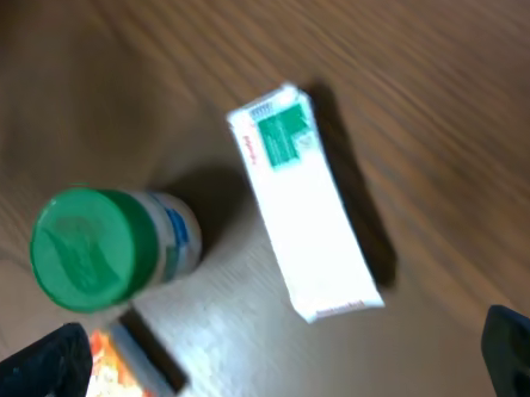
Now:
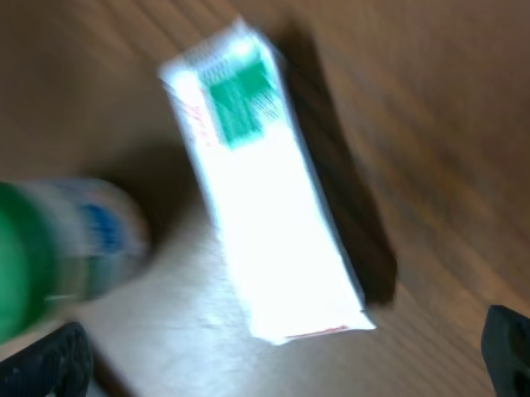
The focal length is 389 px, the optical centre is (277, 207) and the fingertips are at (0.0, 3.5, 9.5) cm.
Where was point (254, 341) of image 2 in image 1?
[287, 320]
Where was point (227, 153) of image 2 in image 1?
[273, 173]
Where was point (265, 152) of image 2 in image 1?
[302, 174]
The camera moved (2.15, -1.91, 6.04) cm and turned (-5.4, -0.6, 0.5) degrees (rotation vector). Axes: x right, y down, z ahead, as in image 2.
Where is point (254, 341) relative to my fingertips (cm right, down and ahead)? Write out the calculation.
In image 1: (287, 320)
Lens distortion: small
Without the rotation = (287, 320) rotated by (5.4, 0.6, -0.5) degrees = (292, 281)
Parallax in y = 281 - 341 = -60 px
Pixels from centre = 281 - 207 = 74 px
Depth = (focal length × move down - pixels from centre × move ahead) / parallax = (389 × (-1.91) - 74 × 6.04) / (-60) = (-742.99 - 446.96) / (-60) = -1189.95 / (-60) = 19.8 cm
Right of the camera = (x - centre x) × depth / focal length = (254 - 277) × 19.8 / 389 = -1.2 cm
Down from the camera = (y - centre y) × depth / focal length = (341 - 207) × 19.8 / 389 = 6.8 cm
Offset = (right, down, depth) - fingertips = (-1.2, 6.8, 19.8) - (0.0, 3.5, 9.5) = (-1.2, 3.3, 10.3) cm
Between the fingers? no
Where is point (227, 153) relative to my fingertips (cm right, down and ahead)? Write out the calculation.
In image 1: (273, 173)
Lens distortion: small
Without the rotation = (273, 173) rotated by (5.4, 0.6, -0.5) degrees = (277, 136)
Parallax in x = 277 - 227 = 50 px
Pixels from centre = 277 - 277 = 0 px
Depth = (focal length × move right - pixels from centre × move ahead) / parallax = (389 × 2.15 - 0 × 6.04) / 50 = (836.35 - 0) / 50 = 836.35 / 50 = 16.7 cm
Right of the camera = (x - centre x) × depth / focal length = (227 - 277) × 16.7 / 389 = -2.1 cm
Down from the camera = (y - centre y) × depth / focal length = (153 - 207) × 16.7 / 389 = -2.3 cm
Offset = (right, down, depth) - fingertips = (-2.1, -2.3, 16.7) - (0.0, 3.5, 9.5) = (-2.1, -5.8, 7.2) cm
Between the fingers? no
